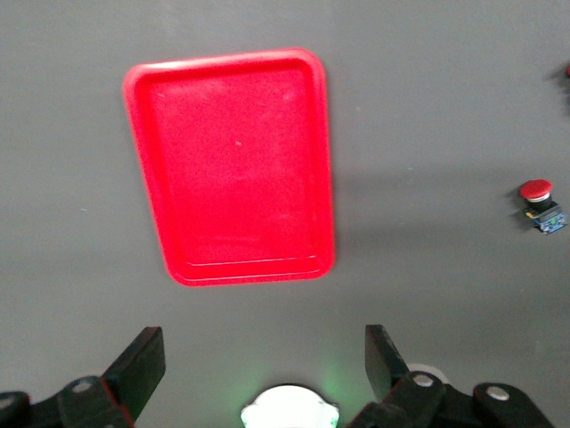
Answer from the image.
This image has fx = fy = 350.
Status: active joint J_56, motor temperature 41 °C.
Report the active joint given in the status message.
The active joint is J_56.
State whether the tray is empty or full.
The tray is empty.
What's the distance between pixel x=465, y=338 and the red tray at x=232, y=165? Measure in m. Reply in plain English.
Somewhere around 0.506 metres.
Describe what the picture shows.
A red tray lies on a grey surface, with a red-topped button device to its right and black gripper fingers and a white rounded object at the bottom edge.
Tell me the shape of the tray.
The tray is rectangular with rounded corners.
